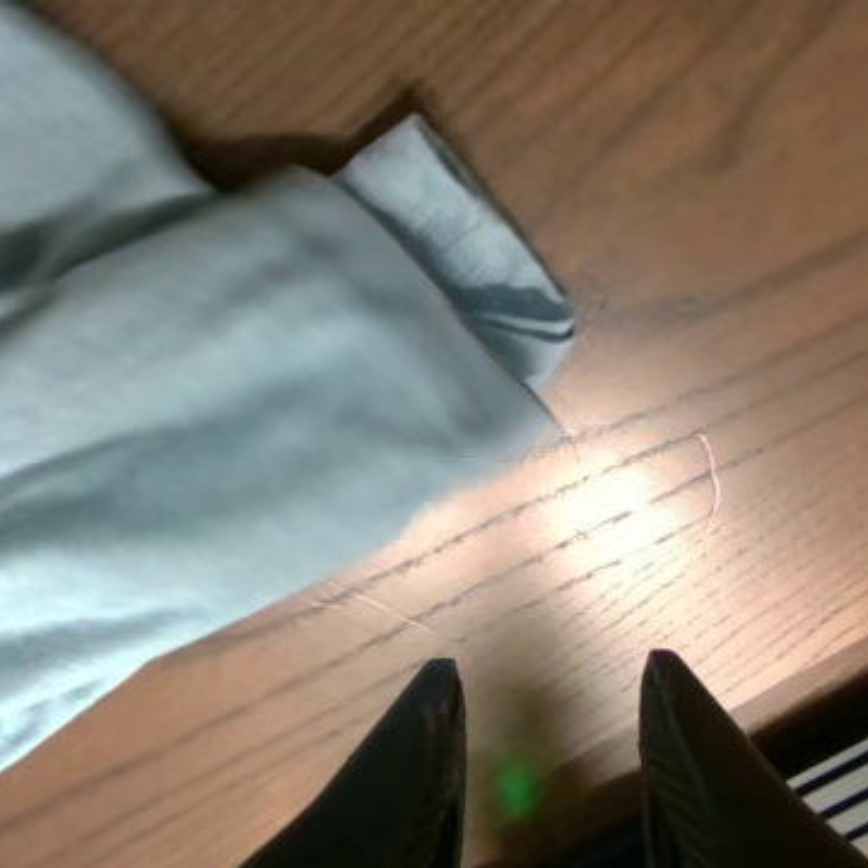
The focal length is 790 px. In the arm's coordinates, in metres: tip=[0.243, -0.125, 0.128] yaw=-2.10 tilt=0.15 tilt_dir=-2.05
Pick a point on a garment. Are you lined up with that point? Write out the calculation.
Garment: at (145, 382)
Where the gripper would land: (476, 354)
Error right in the picture ≈ -0.089 m
Error up in the picture ≈ -0.003 m
Picture right, in the arm's axes = (cos(yaw), sin(yaw)) = (cos(-2.10), sin(-2.10)) = (-0.505, -0.863)
Picture up, in the arm's axes = (-sin(yaw), cos(yaw)) = (0.863, -0.505)
Move = error right * picture right + error up * picture up = -0.089 * (-0.505, -0.863) + (-0.003) * (0.863, -0.505) = (0.042, 0.078) m
New position = tip + move = (0.243, -0.125) + (0.042, 0.078) = (0.285, -0.047) m
Distance to move = sqrt(0.042^2 + 0.078^2) = 0.089 m
Lined up (within 0.02 m)? 0.089 >= 0.02, so no
